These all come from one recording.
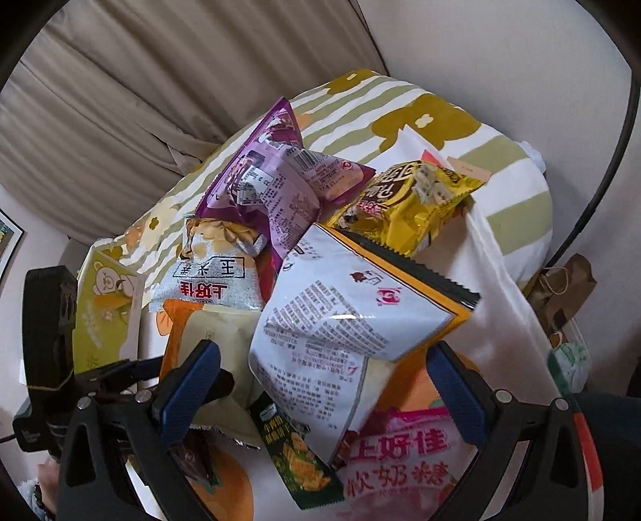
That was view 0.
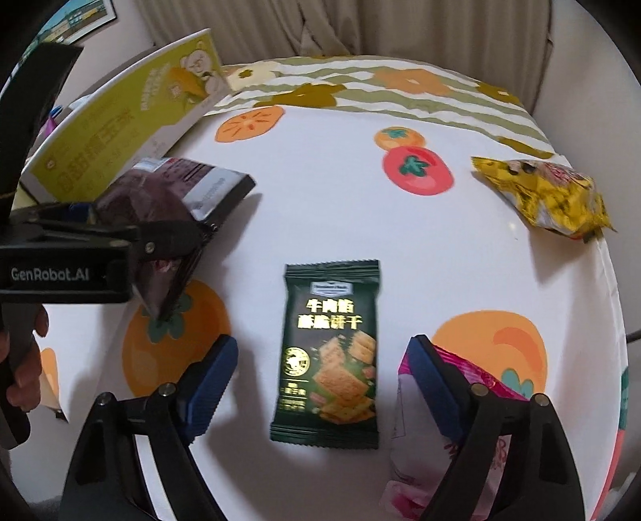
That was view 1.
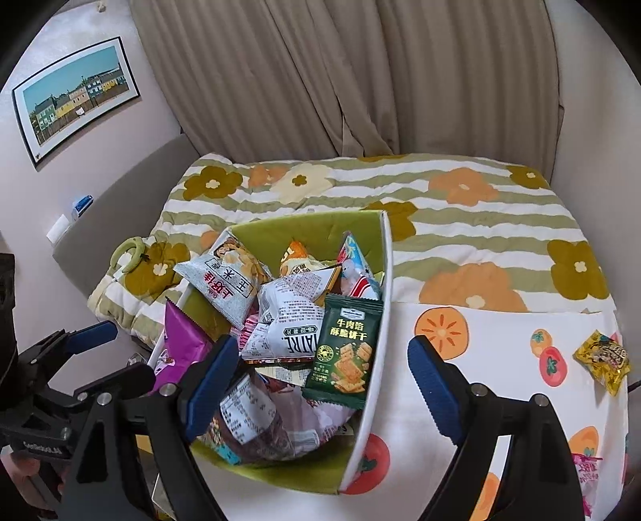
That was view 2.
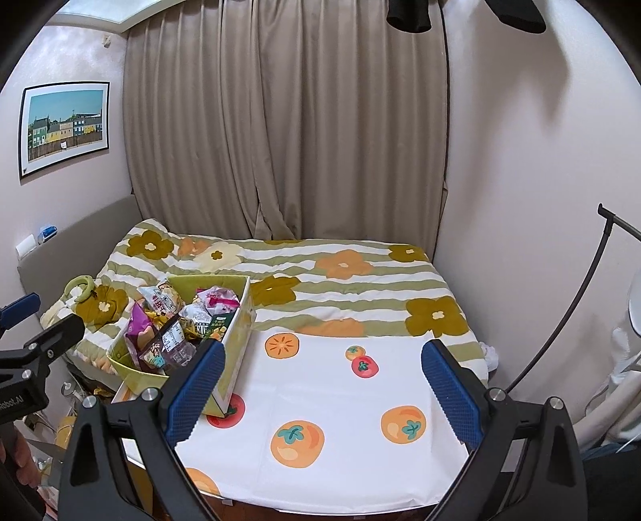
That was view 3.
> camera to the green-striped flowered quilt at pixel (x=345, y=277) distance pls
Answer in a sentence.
It's roughly 1.125 meters from the lens.
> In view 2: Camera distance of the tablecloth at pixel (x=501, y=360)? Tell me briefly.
About 0.246 meters.
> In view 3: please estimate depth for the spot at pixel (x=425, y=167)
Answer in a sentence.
I'd estimate 1.362 meters.
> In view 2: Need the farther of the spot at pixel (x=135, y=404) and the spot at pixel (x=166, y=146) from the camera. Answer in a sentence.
The spot at pixel (x=166, y=146) sits farther back.
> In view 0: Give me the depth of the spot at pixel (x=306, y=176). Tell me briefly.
Approximately 0.184 meters.
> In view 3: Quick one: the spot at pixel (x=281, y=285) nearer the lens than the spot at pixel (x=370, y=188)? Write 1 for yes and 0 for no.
1
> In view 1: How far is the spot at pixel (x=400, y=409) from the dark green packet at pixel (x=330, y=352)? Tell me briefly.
Best guess: 0.045 meters.
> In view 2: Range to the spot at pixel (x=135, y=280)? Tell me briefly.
0.686 meters from the camera.
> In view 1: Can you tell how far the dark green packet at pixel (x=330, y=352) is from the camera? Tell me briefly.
Looks like 0.119 meters.
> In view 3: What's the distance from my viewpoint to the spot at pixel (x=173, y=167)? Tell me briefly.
1.352 meters.
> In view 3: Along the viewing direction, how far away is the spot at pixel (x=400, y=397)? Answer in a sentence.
That's 0.418 meters.
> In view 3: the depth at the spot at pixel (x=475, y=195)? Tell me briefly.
Maybe 1.054 meters.
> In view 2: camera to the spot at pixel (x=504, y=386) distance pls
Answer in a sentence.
It's roughly 0.224 meters from the lens.
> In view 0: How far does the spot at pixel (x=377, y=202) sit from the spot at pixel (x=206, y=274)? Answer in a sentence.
They're about 0.150 meters apart.
